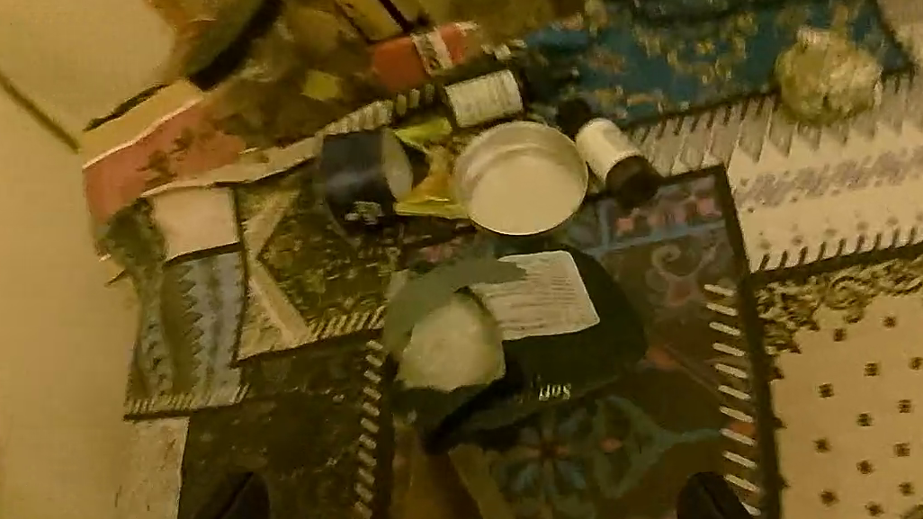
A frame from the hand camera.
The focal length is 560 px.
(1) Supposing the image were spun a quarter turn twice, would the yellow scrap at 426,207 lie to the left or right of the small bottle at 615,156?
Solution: Right.
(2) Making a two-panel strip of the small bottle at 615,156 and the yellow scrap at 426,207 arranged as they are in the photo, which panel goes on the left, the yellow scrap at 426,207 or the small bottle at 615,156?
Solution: The yellow scrap.
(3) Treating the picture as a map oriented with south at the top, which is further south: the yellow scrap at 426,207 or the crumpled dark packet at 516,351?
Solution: The yellow scrap.
